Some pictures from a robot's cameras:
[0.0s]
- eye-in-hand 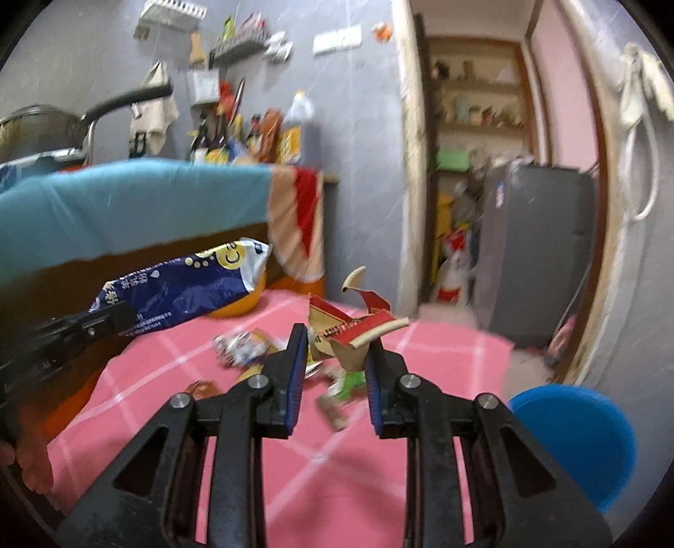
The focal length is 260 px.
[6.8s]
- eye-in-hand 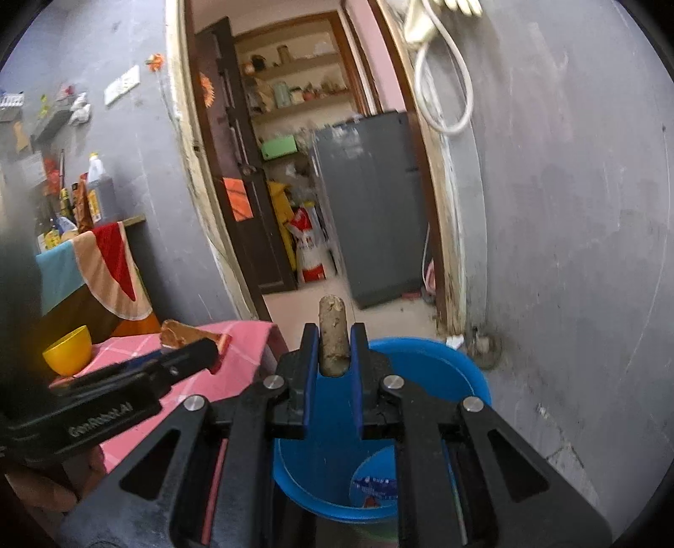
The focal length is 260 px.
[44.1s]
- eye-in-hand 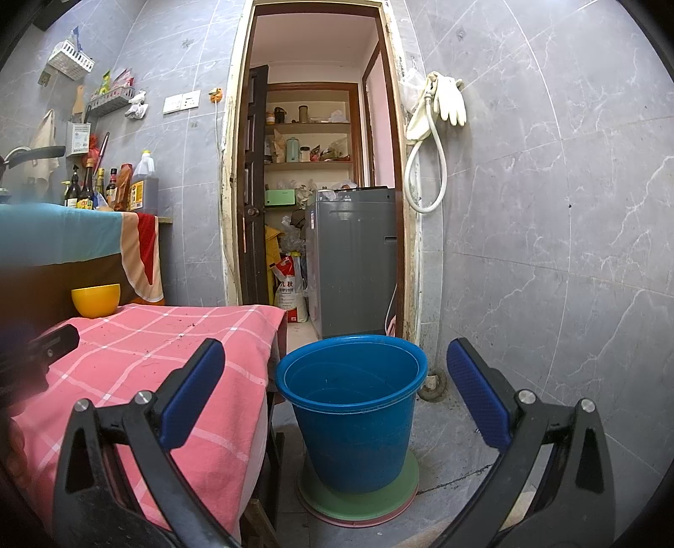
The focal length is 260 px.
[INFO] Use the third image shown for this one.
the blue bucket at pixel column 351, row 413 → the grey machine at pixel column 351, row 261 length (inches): 41.4
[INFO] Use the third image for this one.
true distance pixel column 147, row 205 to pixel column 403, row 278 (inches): 39.8
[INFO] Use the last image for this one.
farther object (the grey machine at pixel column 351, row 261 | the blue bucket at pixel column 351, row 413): grey machine
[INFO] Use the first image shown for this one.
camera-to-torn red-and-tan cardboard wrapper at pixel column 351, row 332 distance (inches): 3.6
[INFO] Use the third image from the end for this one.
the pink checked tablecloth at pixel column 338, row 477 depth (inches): 5.6
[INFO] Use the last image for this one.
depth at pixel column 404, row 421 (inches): 13.9
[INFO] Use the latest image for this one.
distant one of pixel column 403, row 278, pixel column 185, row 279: pixel column 403, row 278
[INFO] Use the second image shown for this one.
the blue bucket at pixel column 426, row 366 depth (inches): 12.9
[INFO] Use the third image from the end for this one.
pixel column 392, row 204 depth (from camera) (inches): 28.2
